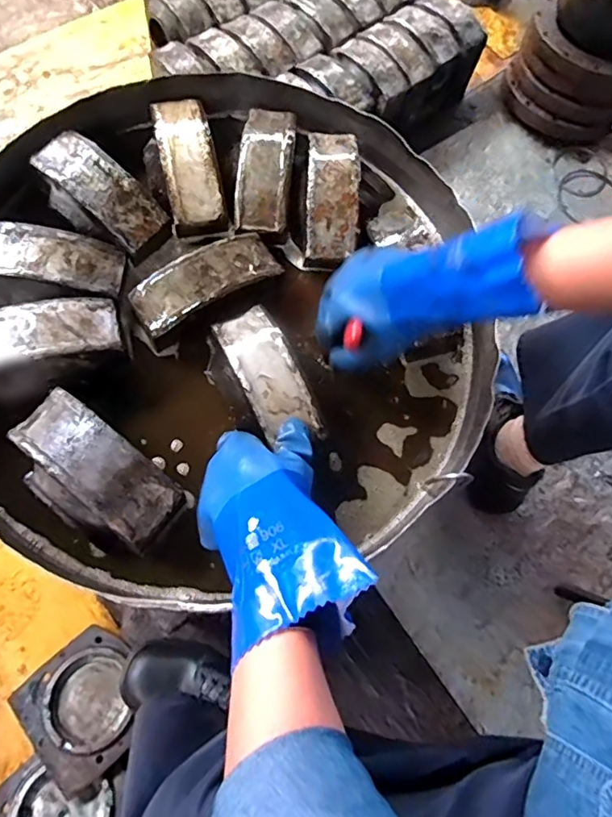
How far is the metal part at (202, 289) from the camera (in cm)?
56.9
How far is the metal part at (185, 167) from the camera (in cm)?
62.7
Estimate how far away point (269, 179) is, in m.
0.60
